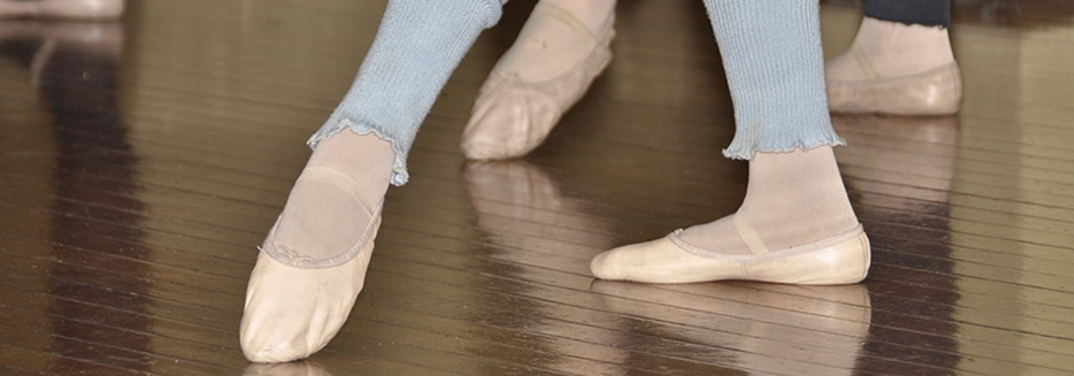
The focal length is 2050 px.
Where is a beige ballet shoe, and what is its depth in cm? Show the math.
Pixel: (724, 266)
Edge pixels: (590, 263), (869, 258)
Size in pixels = √((869 − 590)² + (263 − 258)²) = 279 px
True size ≈ 22.0 cm
Distance from the camera = focal length × true size / size in pixels = 2050 × 22.0 / 279 = 161.6 cm
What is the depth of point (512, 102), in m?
1.975
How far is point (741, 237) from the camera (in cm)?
160.9
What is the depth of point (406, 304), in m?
1.544
